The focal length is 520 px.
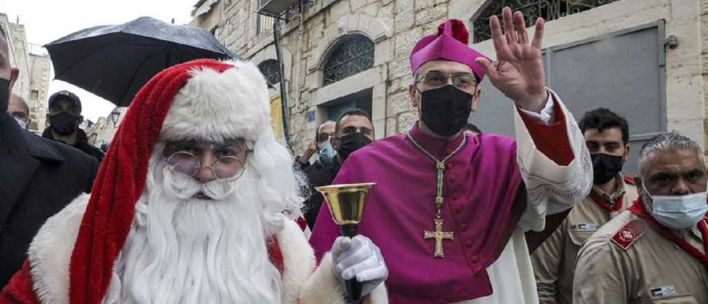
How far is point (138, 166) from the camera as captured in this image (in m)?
1.81

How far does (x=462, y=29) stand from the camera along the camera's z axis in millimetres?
2637

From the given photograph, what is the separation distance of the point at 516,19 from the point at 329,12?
26.0 feet

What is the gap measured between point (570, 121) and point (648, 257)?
105 centimetres

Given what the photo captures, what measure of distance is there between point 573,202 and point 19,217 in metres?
2.20

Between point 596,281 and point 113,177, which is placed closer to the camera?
point 113,177

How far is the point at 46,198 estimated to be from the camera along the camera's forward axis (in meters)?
2.18

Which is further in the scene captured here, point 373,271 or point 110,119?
point 110,119

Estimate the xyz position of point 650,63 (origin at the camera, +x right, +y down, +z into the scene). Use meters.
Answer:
(2.80, -0.84, 4.93)

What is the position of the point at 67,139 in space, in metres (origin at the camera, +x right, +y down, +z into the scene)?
(-2.41, -0.11, 4.38)

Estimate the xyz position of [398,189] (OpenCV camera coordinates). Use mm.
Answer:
(203, 171, 2369)

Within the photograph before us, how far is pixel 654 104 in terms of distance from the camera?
486 centimetres

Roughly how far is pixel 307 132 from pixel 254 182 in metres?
7.98

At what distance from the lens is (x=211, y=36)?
4977 millimetres

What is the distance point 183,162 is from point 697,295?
7.90 ft

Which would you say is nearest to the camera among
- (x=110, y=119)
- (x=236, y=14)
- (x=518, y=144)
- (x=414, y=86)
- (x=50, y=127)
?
(x=518, y=144)

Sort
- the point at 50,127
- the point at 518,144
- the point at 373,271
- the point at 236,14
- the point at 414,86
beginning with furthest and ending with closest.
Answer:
the point at 236,14 > the point at 50,127 > the point at 414,86 > the point at 518,144 > the point at 373,271

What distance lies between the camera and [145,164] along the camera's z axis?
182 centimetres

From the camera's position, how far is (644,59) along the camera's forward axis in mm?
4973

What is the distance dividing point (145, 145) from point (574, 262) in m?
2.45

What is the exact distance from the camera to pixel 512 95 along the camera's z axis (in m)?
2.01

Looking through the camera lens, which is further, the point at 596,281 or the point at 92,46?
the point at 92,46

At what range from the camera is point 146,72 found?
482 cm
